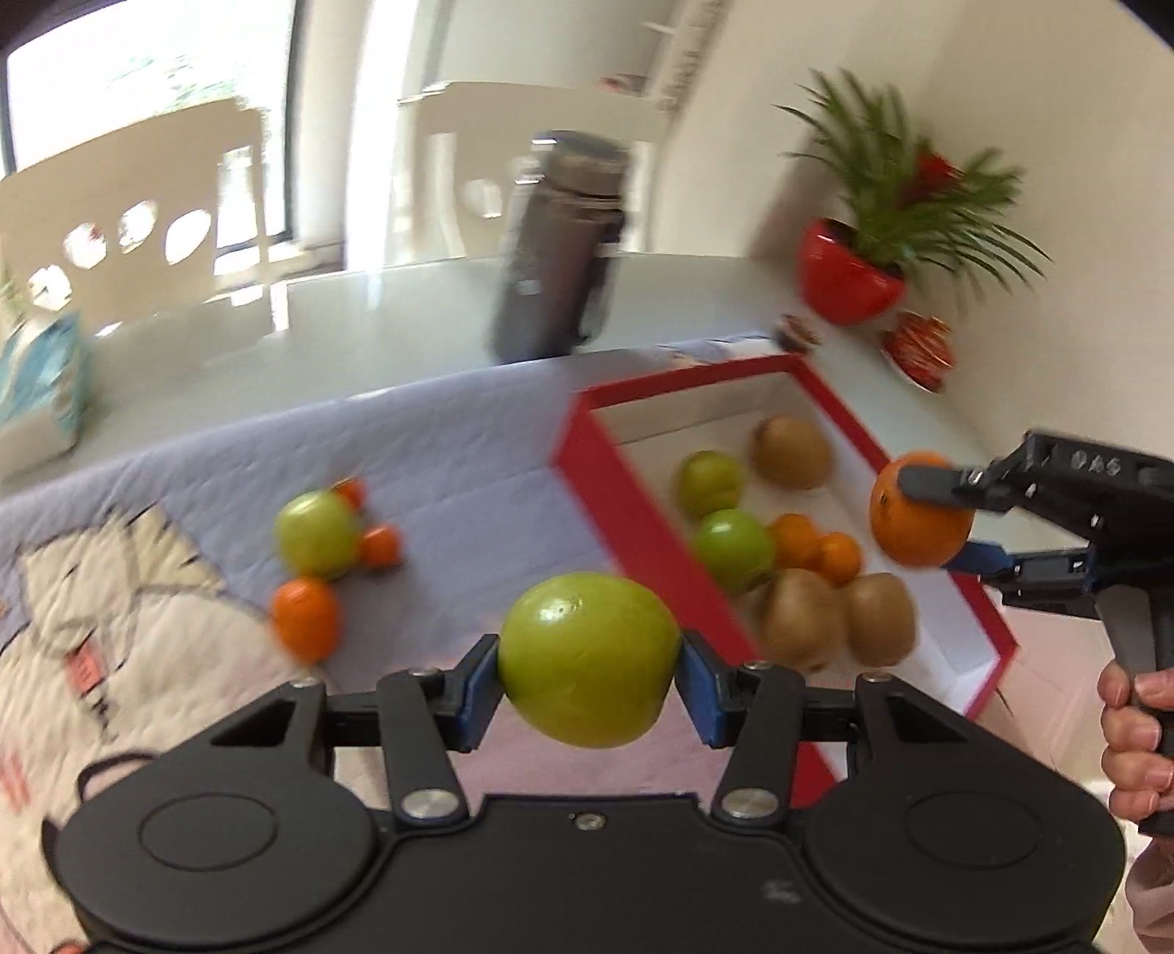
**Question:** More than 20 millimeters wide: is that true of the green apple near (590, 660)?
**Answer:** yes

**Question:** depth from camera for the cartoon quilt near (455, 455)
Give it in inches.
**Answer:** 13.2 inches

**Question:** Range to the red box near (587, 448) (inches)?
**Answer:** 12.5 inches

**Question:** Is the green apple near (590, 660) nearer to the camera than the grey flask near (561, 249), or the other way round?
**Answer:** the green apple

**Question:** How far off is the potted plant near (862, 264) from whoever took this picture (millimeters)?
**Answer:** 567 millimeters

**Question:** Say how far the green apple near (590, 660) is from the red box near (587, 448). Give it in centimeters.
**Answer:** 20.8 centimeters

